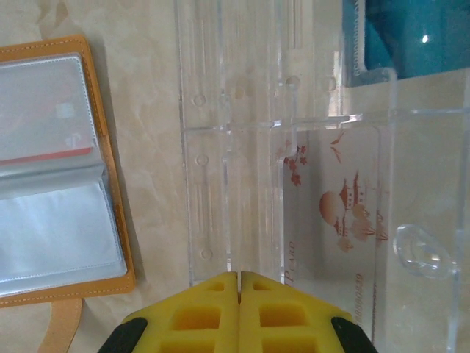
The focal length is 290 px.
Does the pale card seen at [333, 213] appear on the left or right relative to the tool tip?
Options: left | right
right
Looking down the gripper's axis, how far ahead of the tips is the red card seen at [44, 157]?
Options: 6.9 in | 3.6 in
3.6 in
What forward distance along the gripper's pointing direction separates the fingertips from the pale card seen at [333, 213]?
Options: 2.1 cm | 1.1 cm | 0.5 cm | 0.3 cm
2.1 cm
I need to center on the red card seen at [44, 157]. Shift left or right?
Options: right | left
left
